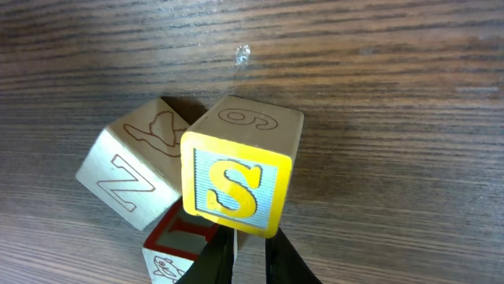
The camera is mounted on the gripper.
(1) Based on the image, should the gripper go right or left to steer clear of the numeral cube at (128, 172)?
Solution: right
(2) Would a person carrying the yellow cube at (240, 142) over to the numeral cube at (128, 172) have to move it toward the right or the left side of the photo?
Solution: left
